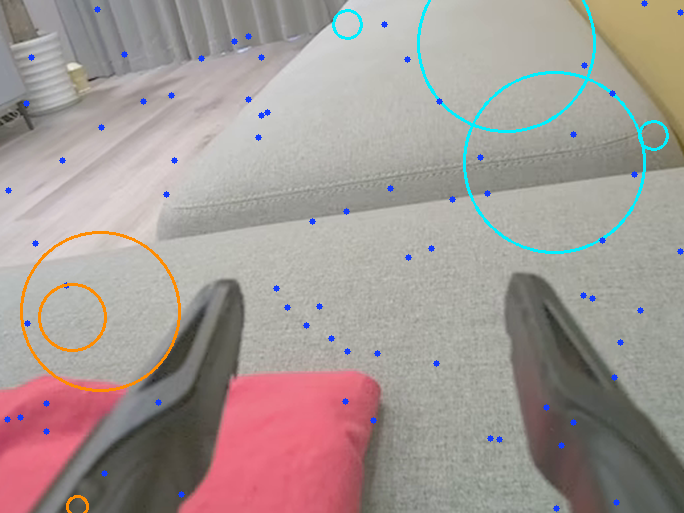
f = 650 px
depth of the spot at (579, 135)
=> about 609 millimeters
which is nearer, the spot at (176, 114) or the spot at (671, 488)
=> the spot at (671, 488)
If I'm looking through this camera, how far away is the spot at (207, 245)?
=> about 489 millimeters
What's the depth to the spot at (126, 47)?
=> about 4009 millimeters
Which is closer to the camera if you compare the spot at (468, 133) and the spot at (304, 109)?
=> the spot at (468, 133)
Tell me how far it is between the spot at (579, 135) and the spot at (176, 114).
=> about 2330 millimeters
